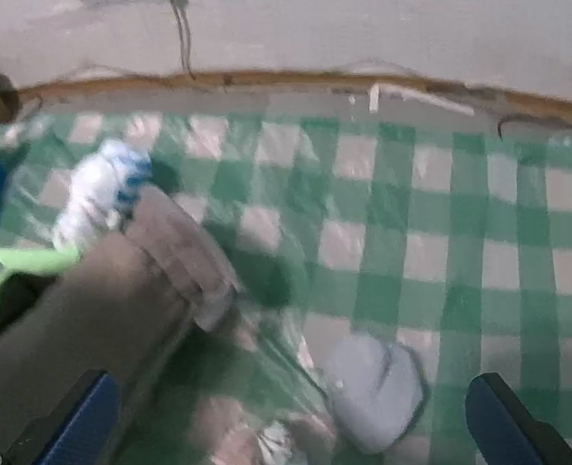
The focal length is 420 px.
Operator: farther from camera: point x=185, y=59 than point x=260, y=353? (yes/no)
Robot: yes
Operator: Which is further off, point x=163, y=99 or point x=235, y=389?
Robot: point x=163, y=99
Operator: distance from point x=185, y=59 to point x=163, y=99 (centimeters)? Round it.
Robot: about 11 centimeters
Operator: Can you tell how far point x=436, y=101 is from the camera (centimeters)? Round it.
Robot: about 85 centimeters
